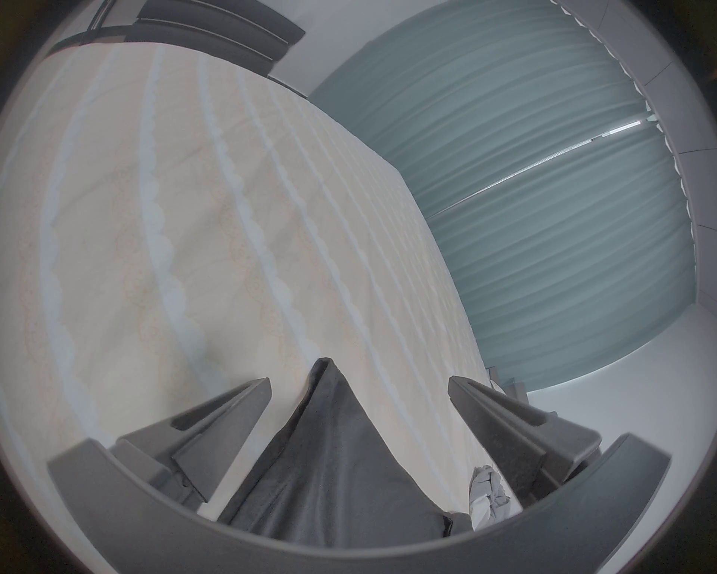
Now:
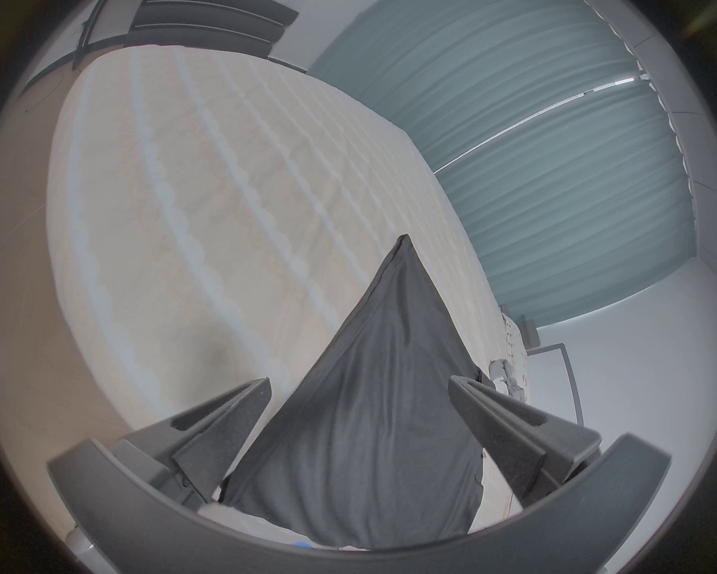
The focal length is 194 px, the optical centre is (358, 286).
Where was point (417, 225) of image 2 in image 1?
[385, 322]
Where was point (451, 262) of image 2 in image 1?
[437, 363]
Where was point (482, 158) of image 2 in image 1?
[482, 207]
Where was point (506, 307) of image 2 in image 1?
[495, 370]
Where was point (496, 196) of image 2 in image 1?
[494, 250]
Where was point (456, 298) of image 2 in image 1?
[437, 430]
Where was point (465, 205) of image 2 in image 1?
[458, 258]
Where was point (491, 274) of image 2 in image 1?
[481, 335]
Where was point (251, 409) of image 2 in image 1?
on the gripper
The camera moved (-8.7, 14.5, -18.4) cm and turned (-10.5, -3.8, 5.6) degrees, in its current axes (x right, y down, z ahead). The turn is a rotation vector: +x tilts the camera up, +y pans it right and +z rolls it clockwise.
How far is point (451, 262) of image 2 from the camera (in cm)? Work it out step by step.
Match in image 1: (437, 363)
Lens distortion: too large to triangulate
Estimated depth: about 55.7 cm
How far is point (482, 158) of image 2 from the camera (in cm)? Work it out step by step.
Match in image 1: (482, 207)
Lens distortion: too large to triangulate
Estimated depth: about 109.3 cm
